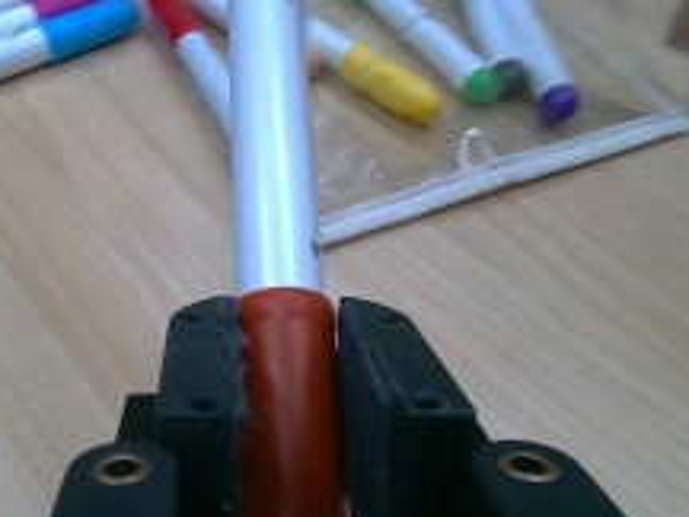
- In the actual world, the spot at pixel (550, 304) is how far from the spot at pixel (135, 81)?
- 18.8 cm.
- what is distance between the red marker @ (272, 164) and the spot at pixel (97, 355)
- 11.9 cm.
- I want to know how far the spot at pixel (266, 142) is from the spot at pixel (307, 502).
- 6.1 cm.
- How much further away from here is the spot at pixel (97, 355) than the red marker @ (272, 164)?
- 9.0 cm.
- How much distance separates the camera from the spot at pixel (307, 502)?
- 8.3 cm.
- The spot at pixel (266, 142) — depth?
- 11.7 cm.
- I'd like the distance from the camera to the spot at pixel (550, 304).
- 24.7 cm.
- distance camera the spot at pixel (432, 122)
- 30.1 cm.
